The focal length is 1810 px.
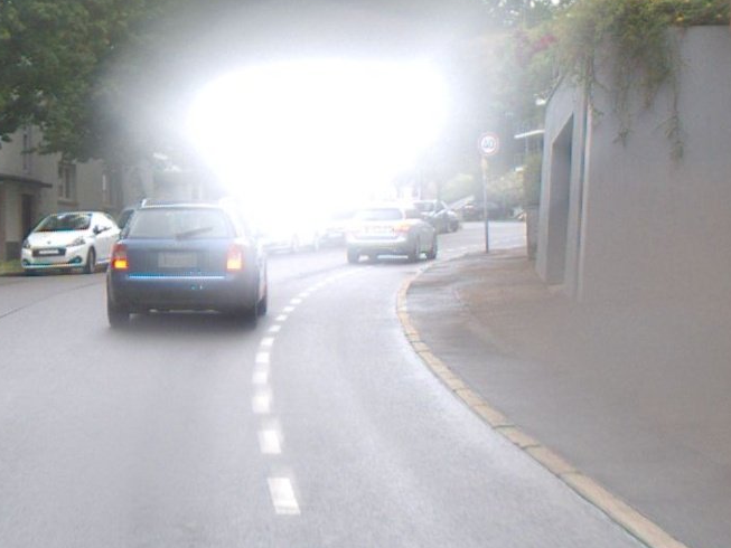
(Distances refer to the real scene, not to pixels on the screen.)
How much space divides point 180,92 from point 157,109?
903 millimetres

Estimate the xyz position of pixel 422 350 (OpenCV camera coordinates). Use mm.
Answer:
(533, 701, 17737)

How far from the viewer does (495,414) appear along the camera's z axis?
492 inches

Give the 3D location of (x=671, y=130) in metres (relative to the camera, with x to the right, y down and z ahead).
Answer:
(3.88, -1.78, 23.84)

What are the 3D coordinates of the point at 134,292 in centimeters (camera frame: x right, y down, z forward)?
(-250, 20, 1958)

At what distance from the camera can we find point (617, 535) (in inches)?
325

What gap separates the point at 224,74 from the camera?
5988 centimetres

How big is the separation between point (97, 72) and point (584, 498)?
4318 centimetres

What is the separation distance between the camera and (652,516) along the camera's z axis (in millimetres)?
8503

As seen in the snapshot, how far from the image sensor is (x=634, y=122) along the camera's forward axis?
78.0 feet

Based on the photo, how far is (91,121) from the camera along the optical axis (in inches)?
2003

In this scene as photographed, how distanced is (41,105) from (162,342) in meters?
28.6

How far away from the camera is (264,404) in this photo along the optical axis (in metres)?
13.0

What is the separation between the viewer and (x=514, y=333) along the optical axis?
763 inches

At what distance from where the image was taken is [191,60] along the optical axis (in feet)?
168
